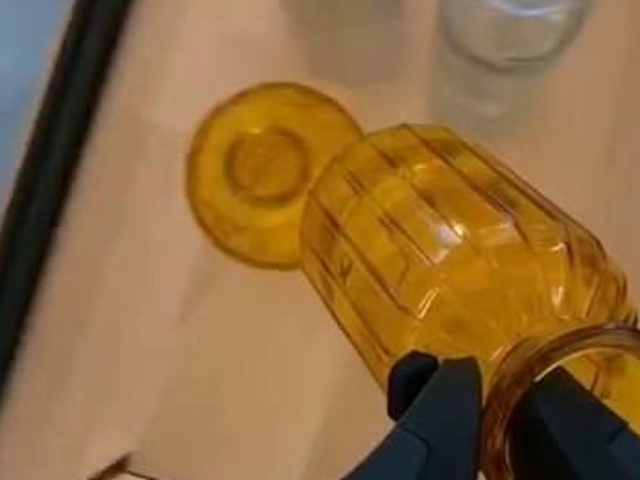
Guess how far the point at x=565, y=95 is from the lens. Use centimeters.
29.4 cm

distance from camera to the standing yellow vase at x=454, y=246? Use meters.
0.116 m

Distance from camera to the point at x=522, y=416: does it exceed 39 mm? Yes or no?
Yes

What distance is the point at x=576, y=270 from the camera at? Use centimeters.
10.4 cm

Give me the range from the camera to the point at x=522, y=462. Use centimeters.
7.9 cm

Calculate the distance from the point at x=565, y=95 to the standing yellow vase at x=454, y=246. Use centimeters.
21.9 cm

